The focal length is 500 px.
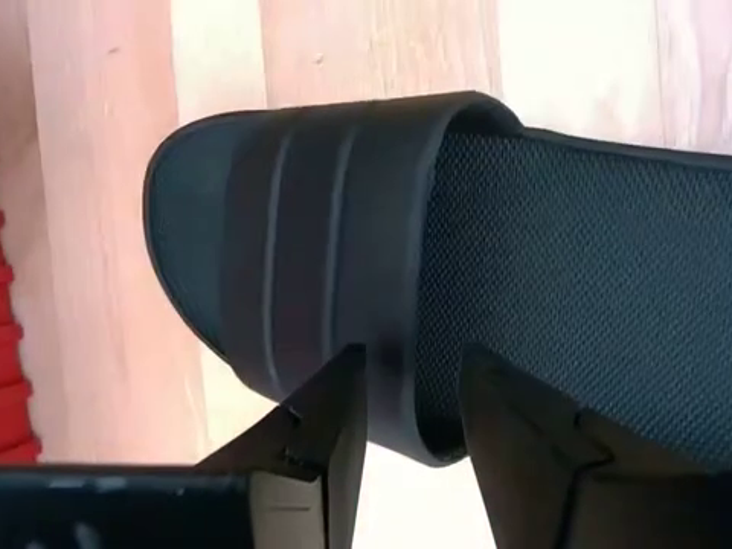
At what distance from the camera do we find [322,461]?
6.2cm

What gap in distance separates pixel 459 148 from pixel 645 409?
90 millimetres

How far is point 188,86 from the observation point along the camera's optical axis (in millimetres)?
223

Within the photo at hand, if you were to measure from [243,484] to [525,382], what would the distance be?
6.1 centimetres

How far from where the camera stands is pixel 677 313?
0.132m

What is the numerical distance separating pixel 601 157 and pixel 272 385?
116 mm

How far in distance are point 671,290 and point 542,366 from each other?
40mm

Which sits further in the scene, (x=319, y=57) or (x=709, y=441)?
(x=319, y=57)

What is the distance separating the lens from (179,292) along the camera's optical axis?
19.0cm

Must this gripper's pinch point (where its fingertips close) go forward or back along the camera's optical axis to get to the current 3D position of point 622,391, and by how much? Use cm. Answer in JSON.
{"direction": "forward", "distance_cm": 2.8}

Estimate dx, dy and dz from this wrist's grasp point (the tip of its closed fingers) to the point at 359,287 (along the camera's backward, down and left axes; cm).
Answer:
(-0.9, -1.7, 1.0)

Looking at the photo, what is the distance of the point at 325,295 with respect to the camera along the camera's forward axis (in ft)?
0.413

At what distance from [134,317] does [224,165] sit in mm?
105

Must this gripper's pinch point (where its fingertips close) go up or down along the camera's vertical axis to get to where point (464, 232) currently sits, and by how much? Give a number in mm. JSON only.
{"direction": "up", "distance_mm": 33}

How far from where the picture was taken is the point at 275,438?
6.3 centimetres

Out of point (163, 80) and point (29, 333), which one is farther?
point (29, 333)

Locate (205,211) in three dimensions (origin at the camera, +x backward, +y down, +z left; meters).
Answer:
(-0.183, -0.024, 0.060)

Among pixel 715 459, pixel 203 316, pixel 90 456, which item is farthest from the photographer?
pixel 90 456

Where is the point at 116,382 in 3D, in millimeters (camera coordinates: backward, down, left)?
(-244, 54, 125)

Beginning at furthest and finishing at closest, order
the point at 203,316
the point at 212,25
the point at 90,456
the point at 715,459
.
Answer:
the point at 90,456 > the point at 212,25 > the point at 203,316 > the point at 715,459

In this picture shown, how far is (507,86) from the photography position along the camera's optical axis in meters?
0.176

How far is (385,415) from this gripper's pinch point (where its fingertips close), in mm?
17

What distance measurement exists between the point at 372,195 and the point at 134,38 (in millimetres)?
187

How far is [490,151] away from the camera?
147mm

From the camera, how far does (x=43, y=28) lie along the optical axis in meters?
0.252

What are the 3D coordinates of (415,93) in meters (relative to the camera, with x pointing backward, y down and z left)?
(-0.187, -0.068, -0.019)

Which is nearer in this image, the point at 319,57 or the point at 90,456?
the point at 319,57
